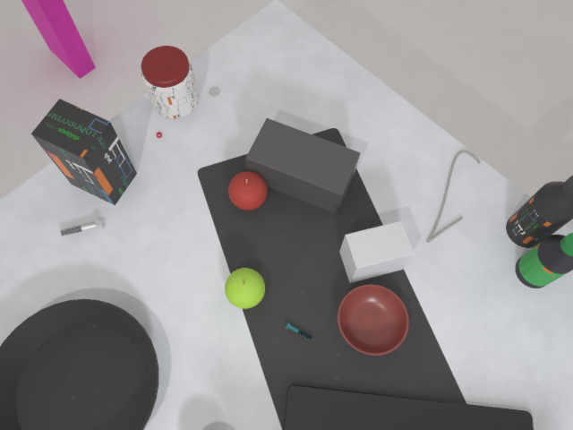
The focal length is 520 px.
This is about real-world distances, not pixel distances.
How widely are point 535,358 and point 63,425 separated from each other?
0.697 meters

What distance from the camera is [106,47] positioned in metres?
2.077

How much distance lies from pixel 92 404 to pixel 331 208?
1.529 feet

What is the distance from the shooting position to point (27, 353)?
0.769m

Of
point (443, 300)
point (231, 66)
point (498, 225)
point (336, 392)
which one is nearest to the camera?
point (336, 392)

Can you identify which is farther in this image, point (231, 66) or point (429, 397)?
point (231, 66)

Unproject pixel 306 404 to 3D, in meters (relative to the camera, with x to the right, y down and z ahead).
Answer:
(0.029, 0.270, 0.746)

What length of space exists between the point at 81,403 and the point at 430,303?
54.1 centimetres

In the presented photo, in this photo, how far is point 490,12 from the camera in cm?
218.7

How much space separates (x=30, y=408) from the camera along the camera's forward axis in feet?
2.443

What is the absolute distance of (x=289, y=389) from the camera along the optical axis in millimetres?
753

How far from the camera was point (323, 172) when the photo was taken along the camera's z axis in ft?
2.704

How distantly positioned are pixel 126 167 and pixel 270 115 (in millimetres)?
273

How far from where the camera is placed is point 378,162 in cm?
91.8

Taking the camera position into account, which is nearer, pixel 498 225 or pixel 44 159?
pixel 498 225

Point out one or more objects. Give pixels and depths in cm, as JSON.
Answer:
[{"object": "bolt", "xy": [83, 227], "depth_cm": 84.7}, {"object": "box", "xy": [86, 150], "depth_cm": 73.4}, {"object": "jar", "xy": [169, 81], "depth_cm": 85.3}]

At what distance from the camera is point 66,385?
0.758m

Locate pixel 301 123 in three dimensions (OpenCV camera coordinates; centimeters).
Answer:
(2.7, -16.6, 94.8)
